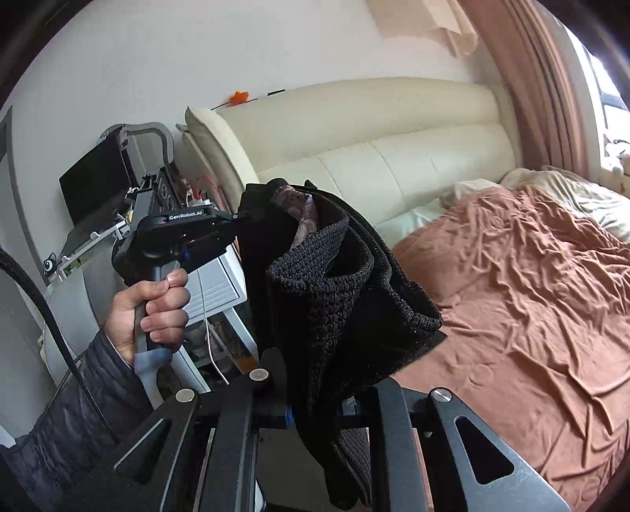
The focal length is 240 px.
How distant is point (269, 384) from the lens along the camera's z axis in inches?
3.04

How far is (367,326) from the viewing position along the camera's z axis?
66 mm

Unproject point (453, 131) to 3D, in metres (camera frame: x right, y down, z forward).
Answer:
(0.717, -0.682, 0.969)

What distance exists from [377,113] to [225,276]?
84.0cm

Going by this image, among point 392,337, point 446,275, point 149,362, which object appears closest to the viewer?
point 392,337

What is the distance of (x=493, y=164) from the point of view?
1.072m

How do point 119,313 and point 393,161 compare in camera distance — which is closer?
point 119,313

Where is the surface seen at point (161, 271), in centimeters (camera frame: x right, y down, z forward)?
(-13.5, 0.5, 19.4)

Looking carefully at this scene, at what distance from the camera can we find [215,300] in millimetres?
559

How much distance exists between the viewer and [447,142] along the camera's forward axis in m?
0.961

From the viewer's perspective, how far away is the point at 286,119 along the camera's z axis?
749 millimetres

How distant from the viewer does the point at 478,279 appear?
1.789ft

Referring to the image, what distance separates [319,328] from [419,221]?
30.41 inches

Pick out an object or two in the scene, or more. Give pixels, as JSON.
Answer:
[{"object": "bed", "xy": [532, 299]}, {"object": "black knitted garment", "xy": [346, 299]}, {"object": "dark quilted sleeve", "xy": [78, 405]}]

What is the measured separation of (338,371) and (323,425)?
2.7cm

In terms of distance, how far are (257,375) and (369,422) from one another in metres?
0.041

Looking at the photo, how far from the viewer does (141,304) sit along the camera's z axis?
18.1cm

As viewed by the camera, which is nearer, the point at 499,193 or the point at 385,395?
the point at 385,395
